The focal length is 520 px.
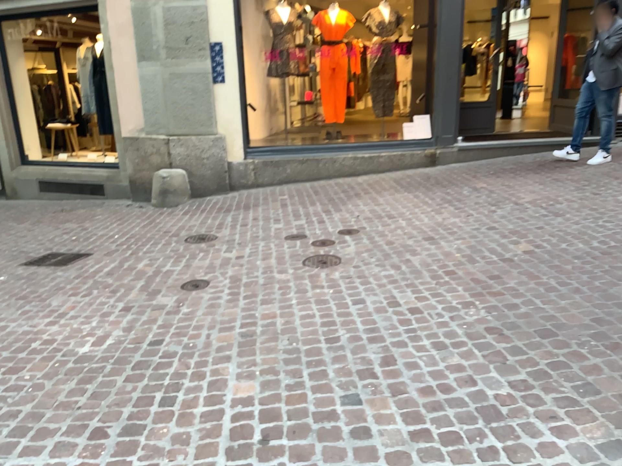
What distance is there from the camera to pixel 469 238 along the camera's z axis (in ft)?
13.2

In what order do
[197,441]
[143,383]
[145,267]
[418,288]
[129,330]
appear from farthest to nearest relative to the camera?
[145,267] → [418,288] → [129,330] → [143,383] → [197,441]

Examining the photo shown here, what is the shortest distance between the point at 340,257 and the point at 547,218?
180 centimetres

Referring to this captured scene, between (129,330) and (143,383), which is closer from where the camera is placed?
(143,383)

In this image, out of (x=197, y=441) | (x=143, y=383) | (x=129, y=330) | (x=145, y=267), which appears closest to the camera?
(x=197, y=441)

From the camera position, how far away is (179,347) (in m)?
2.73

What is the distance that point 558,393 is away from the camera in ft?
6.84

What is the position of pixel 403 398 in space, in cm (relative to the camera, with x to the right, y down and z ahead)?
(40, 68, 215)

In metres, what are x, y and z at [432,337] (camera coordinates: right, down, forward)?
(0.64, 0.52, 2.61)

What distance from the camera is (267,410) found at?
214 centimetres

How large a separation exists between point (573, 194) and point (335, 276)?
280 cm

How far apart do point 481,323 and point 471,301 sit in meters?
0.27

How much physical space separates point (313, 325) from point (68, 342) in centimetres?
136

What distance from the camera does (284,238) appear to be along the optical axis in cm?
449

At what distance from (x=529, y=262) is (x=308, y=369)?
184 centimetres

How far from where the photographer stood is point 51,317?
127 inches

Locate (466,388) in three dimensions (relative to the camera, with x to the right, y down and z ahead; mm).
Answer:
(672, 648, 2170)

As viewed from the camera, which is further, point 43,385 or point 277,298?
point 277,298

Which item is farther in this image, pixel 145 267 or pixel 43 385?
pixel 145 267

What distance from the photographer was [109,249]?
15.1 ft

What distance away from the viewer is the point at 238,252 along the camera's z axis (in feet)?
13.9

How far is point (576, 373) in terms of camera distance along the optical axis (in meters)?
2.20

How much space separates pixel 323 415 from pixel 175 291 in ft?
5.79
